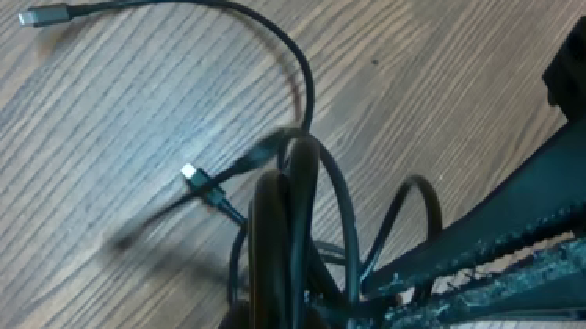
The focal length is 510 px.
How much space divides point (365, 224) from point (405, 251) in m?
0.031

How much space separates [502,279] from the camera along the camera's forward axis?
0.392 ft

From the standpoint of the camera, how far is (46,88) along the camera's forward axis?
1.007 feet

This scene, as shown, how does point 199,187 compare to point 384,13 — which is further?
point 384,13

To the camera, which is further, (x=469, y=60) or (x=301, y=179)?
(x=469, y=60)

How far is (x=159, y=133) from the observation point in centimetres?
31.6

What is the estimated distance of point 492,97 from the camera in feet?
1.185

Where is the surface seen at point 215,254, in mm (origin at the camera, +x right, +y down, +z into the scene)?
(-47, 55, 312)

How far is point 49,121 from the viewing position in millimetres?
305

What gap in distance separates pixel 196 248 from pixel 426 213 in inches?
5.96

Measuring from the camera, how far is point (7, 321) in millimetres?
286

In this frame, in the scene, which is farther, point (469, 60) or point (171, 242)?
point (469, 60)

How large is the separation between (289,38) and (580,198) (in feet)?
0.823

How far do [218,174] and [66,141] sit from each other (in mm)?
94

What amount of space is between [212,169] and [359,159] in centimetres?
9.6

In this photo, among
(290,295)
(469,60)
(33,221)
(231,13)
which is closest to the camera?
(290,295)

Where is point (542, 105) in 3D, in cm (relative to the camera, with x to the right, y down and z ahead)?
(18.0, -4.2, 36.7)

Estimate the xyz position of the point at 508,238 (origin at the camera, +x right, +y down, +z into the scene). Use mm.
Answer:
(51, 18, 122)

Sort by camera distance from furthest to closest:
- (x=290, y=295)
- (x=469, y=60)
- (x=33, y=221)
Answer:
(x=469, y=60), (x=33, y=221), (x=290, y=295)

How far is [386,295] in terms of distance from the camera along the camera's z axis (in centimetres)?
13.2

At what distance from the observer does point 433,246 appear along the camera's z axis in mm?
127

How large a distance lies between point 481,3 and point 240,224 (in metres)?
0.236

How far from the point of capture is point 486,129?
35.7 cm
